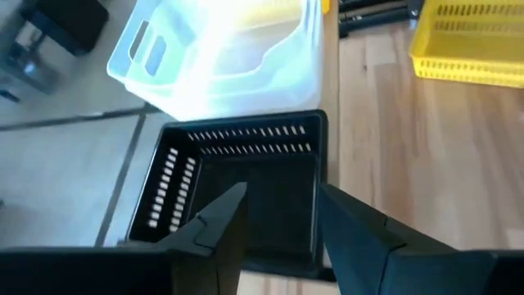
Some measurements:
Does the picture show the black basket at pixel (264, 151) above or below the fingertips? above
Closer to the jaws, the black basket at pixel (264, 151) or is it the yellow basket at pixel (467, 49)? black basket
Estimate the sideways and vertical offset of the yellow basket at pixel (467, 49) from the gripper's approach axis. 28.7 cm to the right, then 6.2 cm up
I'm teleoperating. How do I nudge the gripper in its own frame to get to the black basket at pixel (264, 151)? 1.0 cm to the left, then 3.2 cm down, then 13.9 cm forward
